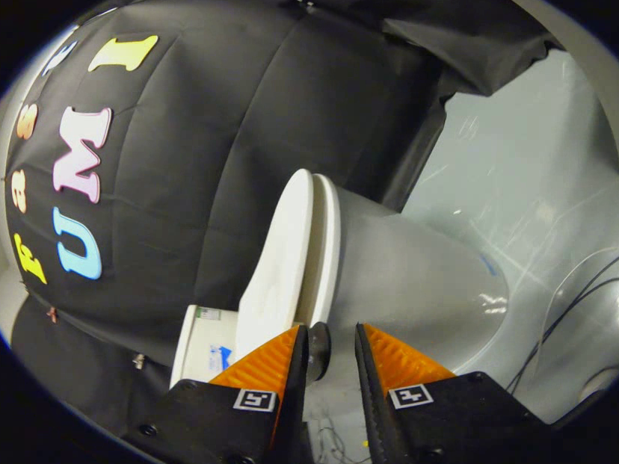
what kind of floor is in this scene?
It's a smooth, shiny grey floor.
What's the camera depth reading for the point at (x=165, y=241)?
About 716 mm from the camera.
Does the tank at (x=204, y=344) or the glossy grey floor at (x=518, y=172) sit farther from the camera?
The tank lies farther out.
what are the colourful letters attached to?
the black sheet
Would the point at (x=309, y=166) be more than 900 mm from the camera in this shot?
no
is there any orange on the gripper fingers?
yes, on both
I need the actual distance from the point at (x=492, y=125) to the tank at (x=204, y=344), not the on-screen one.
That's roughly 918 mm.
